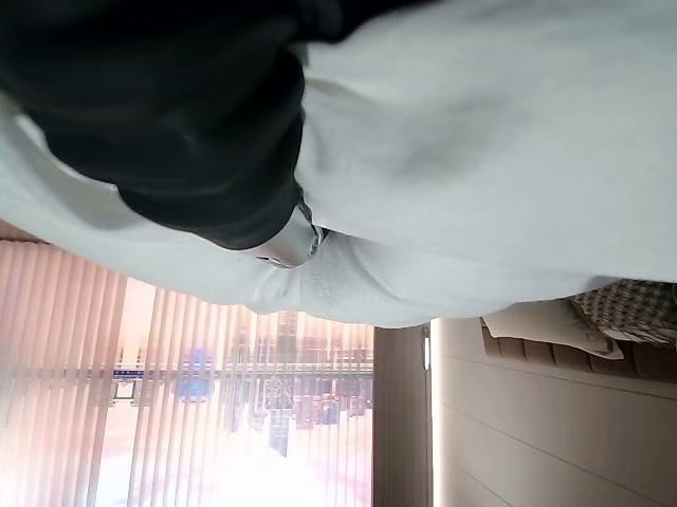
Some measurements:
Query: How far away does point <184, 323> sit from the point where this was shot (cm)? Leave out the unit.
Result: 184.7
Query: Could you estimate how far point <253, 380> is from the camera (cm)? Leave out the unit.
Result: 191.1
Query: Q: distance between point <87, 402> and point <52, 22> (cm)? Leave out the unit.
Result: 207.1
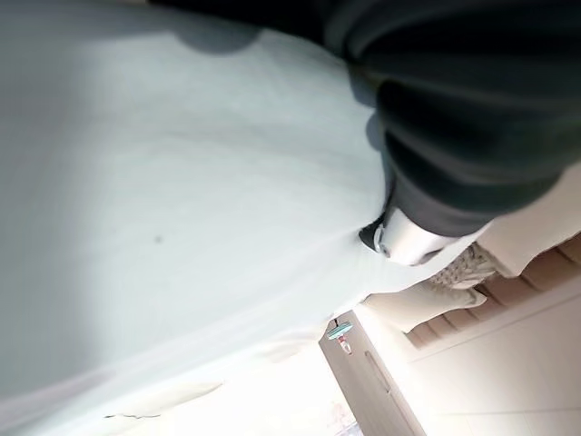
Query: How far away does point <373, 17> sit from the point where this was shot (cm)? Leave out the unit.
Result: 12.0
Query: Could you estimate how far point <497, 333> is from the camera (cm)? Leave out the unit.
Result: 103.5
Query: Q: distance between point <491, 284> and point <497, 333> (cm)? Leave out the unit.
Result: 22.1
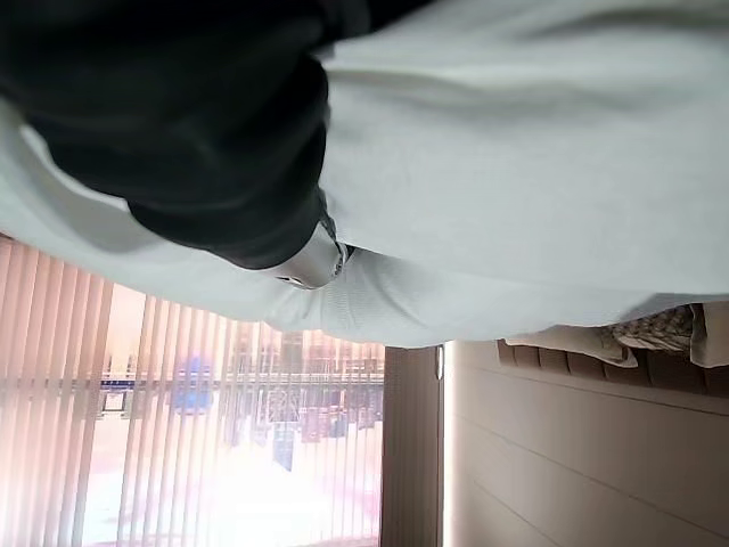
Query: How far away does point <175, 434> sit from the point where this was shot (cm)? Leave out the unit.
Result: 178.7
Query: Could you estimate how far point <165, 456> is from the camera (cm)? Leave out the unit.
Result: 176.7
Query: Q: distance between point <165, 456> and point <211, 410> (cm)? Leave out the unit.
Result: 28.5
